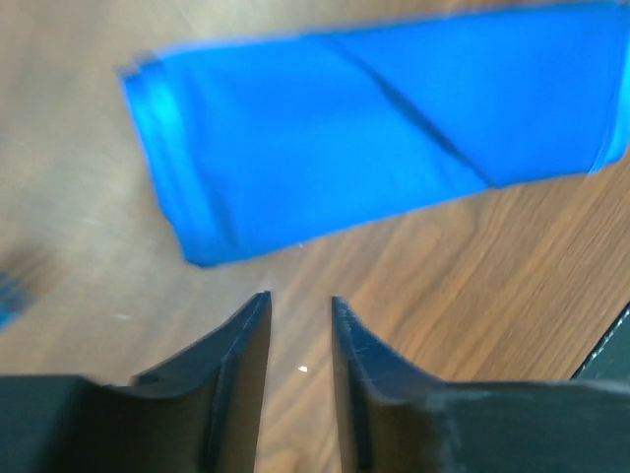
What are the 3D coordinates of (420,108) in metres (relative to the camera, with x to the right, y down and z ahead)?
(0.048, -0.064, 0.186)

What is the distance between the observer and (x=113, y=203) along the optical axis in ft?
0.576

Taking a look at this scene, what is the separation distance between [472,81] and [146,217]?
0.547 feet

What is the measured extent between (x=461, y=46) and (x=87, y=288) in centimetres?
21.0

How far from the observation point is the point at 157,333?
199mm

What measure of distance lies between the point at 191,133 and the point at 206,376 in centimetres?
10.6

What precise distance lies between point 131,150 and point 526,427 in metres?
0.182

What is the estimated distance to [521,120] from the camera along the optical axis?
18.8 cm

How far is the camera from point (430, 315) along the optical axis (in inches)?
9.36

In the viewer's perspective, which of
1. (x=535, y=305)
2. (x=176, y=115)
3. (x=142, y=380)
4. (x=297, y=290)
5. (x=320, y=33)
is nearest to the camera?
(x=142, y=380)

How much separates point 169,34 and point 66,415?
0.559ft

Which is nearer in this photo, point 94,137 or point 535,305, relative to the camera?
point 94,137

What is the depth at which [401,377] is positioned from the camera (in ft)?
0.240

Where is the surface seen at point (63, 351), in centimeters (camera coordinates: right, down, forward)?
(-12.9, 5.6, 19.0)

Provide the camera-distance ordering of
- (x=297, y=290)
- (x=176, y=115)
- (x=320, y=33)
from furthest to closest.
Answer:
1. (x=297, y=290)
2. (x=320, y=33)
3. (x=176, y=115)

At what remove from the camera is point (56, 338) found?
187 mm

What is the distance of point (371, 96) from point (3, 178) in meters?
0.167

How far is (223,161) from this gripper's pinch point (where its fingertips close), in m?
0.066

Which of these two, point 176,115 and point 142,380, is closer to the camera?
point 142,380

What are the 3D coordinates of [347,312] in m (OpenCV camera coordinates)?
(0.008, 0.023, 0.121)

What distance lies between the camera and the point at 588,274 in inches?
10.21

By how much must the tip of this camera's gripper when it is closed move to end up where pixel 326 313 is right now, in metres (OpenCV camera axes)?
(0.011, 0.018, 0.071)

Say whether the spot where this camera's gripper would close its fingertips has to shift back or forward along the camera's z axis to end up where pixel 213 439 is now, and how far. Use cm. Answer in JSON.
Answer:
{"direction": "back", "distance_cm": 8.5}

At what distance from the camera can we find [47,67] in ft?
0.508

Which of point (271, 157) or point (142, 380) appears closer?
point (142, 380)

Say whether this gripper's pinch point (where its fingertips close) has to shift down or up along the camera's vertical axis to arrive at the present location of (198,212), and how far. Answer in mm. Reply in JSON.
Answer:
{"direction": "up", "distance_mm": 36}

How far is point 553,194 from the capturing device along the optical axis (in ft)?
0.765
